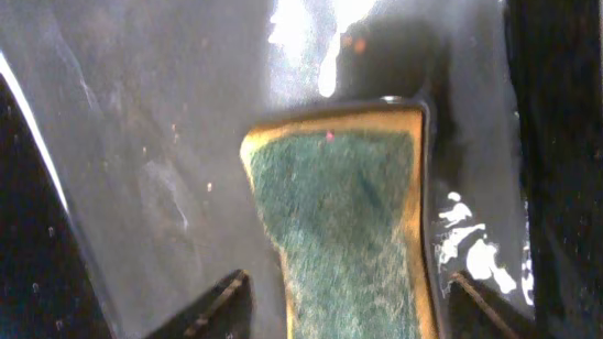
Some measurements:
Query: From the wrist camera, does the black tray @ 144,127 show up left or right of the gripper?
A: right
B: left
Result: B
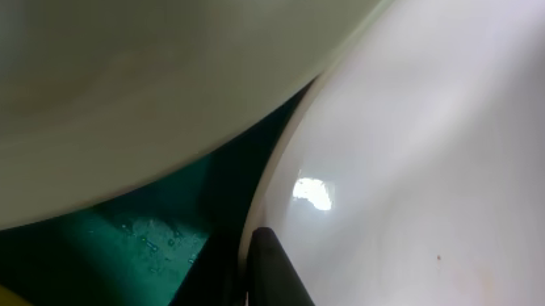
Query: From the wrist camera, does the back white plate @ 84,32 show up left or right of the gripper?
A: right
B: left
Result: B
